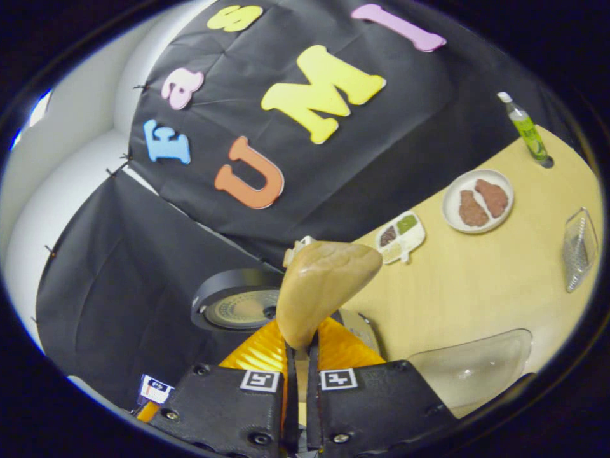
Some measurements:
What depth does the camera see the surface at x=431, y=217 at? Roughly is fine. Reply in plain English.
Its depth is about 0.51 m.

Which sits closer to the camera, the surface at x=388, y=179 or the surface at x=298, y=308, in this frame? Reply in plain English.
The surface at x=298, y=308 is closer.

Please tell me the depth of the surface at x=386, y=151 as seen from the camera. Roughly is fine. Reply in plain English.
Maybe 0.57 m.

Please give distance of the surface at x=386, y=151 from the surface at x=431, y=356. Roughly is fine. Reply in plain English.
I get 0.64 m.

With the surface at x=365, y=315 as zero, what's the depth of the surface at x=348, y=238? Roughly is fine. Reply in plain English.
0.35 m farther.

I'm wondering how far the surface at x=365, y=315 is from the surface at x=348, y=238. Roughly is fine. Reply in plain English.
Roughly 0.42 m.

